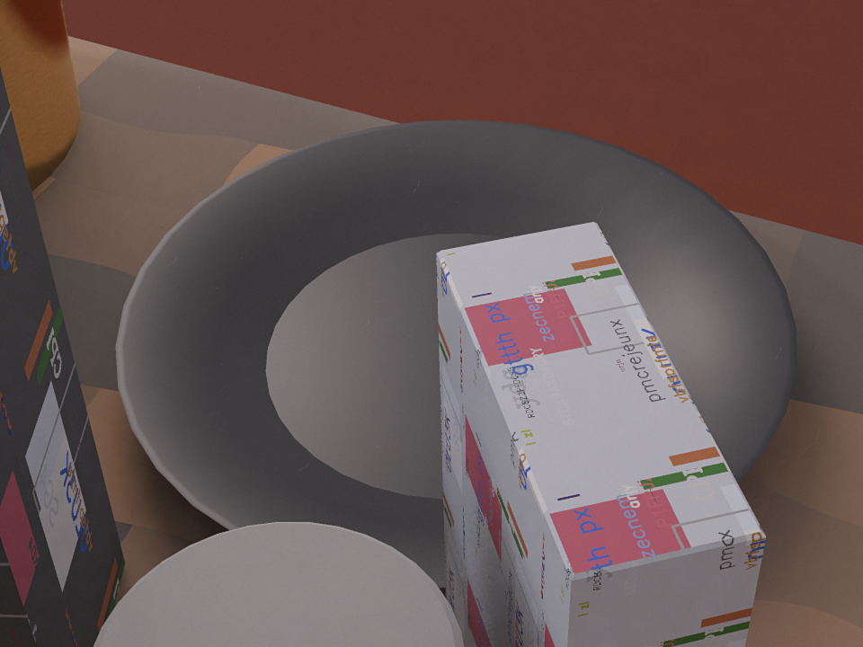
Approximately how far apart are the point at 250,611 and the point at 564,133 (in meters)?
0.361

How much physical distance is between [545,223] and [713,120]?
150.9 cm

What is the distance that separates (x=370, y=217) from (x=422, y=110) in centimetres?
150.5

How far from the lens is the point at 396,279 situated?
60.5 centimetres

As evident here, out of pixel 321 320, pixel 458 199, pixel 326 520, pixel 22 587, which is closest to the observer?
pixel 22 587

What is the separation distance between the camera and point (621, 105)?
2.107 metres

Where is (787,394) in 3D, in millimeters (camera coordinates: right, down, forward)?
(121, 24, 528)

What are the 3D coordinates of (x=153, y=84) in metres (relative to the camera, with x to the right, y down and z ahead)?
(-0.128, -0.110, 0.714)

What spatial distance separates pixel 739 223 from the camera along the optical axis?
1.954 feet

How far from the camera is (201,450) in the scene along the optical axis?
0.524 metres

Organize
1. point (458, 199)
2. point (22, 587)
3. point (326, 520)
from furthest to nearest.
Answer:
point (458, 199)
point (326, 520)
point (22, 587)

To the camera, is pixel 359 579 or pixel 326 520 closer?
pixel 359 579

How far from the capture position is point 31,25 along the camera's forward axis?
624mm

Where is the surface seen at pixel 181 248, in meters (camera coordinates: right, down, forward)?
(-0.096, -0.029, 0.596)

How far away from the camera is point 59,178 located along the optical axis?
0.664 meters

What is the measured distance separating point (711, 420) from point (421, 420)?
0.101 meters

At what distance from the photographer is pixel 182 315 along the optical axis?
0.575 metres

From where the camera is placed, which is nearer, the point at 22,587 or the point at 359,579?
the point at 359,579

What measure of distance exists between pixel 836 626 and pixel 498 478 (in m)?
0.202

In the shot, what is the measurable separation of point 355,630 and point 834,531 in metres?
0.248

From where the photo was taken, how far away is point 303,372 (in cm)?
56.9

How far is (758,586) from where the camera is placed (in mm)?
498

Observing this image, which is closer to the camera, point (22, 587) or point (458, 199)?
point (22, 587)
